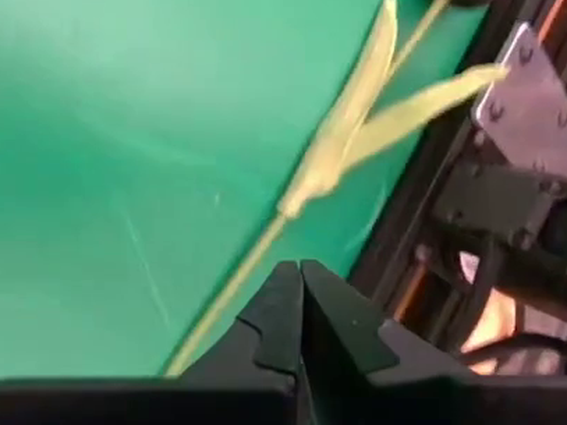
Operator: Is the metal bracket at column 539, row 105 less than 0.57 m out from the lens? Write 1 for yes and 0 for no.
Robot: 1
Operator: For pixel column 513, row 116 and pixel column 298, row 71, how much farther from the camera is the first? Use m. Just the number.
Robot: 0.050
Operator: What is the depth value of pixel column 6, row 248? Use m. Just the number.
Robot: 0.133
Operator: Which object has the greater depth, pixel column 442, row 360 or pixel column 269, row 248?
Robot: pixel column 269, row 248
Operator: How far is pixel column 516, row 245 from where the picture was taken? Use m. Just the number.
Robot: 0.179
